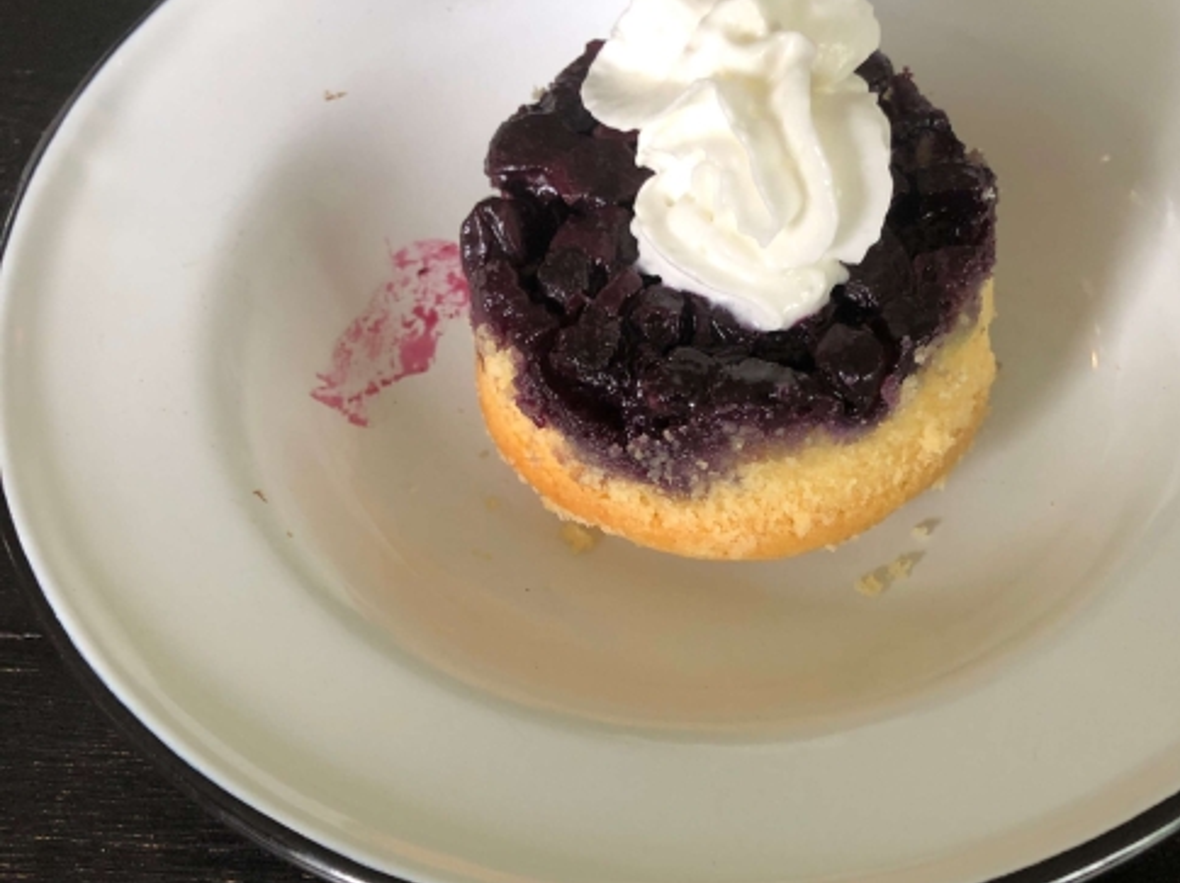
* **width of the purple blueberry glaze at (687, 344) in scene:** 7.8cm
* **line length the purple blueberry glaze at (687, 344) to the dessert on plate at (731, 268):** 1.4cm
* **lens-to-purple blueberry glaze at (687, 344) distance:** 27.2cm
